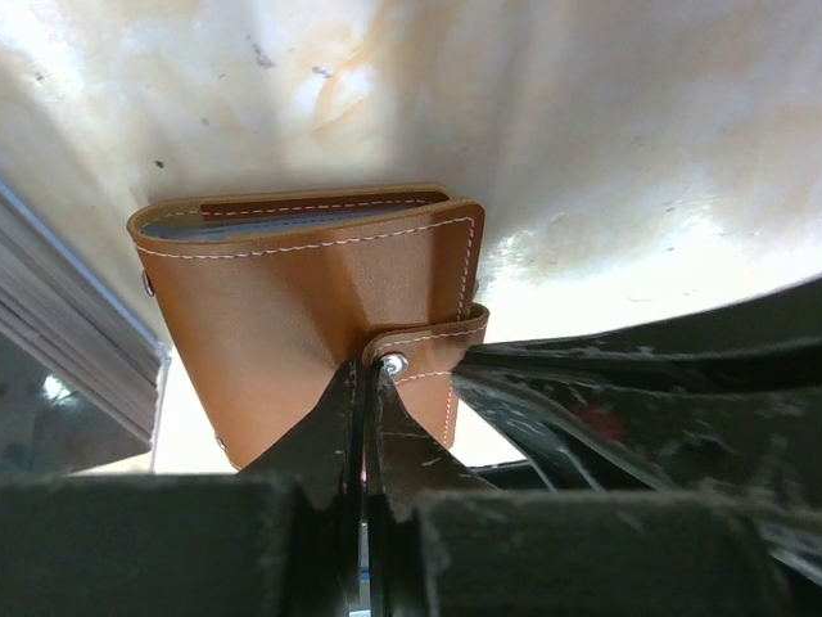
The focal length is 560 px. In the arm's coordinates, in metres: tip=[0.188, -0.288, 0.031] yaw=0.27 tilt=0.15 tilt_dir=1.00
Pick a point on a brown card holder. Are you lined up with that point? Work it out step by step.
Brown card holder: pixel (310, 279)
Spot straight below the gripper: (355, 327)
Gap right in the picture ≈ -0.012 m
Gap up in the picture ≈ 0.033 m
Picture right, in the arm's axes = (cos(yaw), sin(yaw)) = (cos(0.27), sin(0.27)) = (0.964, 0.267)
Picture up, in the arm's axes = (-sin(yaw), cos(yaw)) = (-0.267, 0.964)
Move = gap right × picture right + gap up × picture up = -0.012 × (0.964, 0.267) + 0.033 × (-0.267, 0.964) = (-0.020, 0.029) m
Goal = tip + move = (0.188, -0.288) + (-0.020, 0.029) = (0.168, -0.259) m
Distance to move = √((-0.020)² + 0.029²) = 0.035 m
Lined up (within 0.02 m)? 0.035 ≥ 0.02, so no
